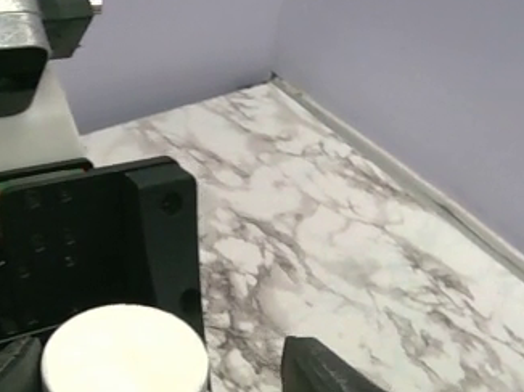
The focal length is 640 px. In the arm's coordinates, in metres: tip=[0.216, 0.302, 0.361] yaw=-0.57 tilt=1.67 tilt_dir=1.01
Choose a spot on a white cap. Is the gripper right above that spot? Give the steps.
White cap: pixel (122, 368)
Spot straight below the gripper: (163, 351)
Gap right in the picture ≈ -0.009 m
Gap up in the picture ≈ -0.006 m
Picture right, in the arm's axes = (cos(yaw), sin(yaw)) = (cos(-0.57), sin(-0.57)) = (0.842, -0.540)
Picture up, in the arm's axes = (-sin(yaw), cos(yaw)) = (0.540, 0.842)
Move = gap right × picture right + gap up × picture up = -0.009 × (0.842, -0.540) + (-0.006) × (0.540, 0.842) = (-0.011, 0.000) m
Goal = tip + move = (0.216, 0.302) + (-0.011, 0.000) = (0.205, 0.302) m
Distance to move = √((-0.011)² + 0.000²) = 0.011 m
Lined up (within 0.02 m)? 0.011 < 0.02, so yes
